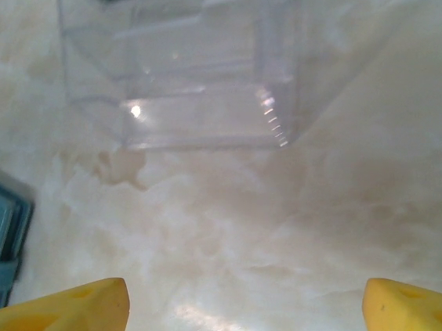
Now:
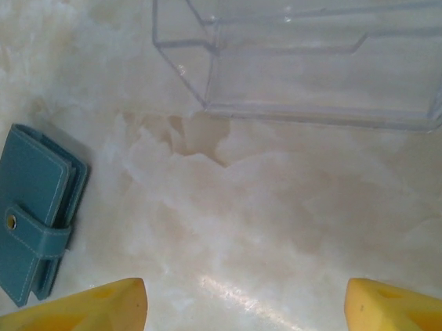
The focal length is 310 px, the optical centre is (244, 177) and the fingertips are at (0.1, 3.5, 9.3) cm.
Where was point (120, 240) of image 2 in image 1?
[63, 266]
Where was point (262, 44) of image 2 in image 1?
[161, 92]
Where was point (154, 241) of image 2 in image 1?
[92, 262]
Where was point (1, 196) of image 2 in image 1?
out of view
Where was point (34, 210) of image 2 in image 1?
out of view
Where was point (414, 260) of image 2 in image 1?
[285, 248]
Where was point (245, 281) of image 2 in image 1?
[168, 284]
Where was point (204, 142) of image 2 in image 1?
[127, 172]
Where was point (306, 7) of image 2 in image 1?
[191, 62]
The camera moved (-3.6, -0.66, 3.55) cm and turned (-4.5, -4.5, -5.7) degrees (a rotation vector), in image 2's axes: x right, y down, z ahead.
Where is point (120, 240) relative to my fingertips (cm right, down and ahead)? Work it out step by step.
In image 1: (63, 266)
Lens distortion: small, but the parallax is too slight for a reliable depth
Estimated depth ≈ 18.7 cm
Right of the camera = (x − centre x) × depth / focal length = (120 − 244) × 18.7 / 310 = -7.5 cm
Down from the camera = (y − centre y) × depth / focal length = (240 − 177) × 18.7 / 310 = 3.8 cm
Offset = (right, down, depth) − fingertips = (-7.5, 3.8, 18.7) − (0.1, 3.5, 9.3) = (-7.6, 0.3, 9.4) cm
Is that point where the fingertips would close? no
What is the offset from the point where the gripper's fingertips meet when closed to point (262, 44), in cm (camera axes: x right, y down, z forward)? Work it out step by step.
In image 1: (161, 92)
Lens distortion: small
Without the rotation = (161, 92) rotated by (4.5, 4.5, 5.7) degrees = (195, 60)
Parallax in x = 195 − 262 = -67 px
Pixels from centre = 195 − 244 = -49 px
Depth = (focal length × move right − pixels from centre × move ahead) / parallax = (310 × (-3.6) − (-49) × 3.55) / (-67) = (-1116 − (-173.95)) / (-67) = -942.05 / (-67) = 14.1 cm
Right of the camera = (x − centre x) × depth / focal length = (262 − 244) × 14.1 / 310 = 0.8 cm
Down from the camera = (y − centre y) × depth / focal length = (44 − 177) × 14.1 / 310 = -6.0 cm
Offset = (right, down, depth) − fingertips = (0.8, -6.0, 14.1) − (0.1, 3.5, 9.3) = (0.7, -9.5, 4.8) cm
Is that point where the fingertips would close? no
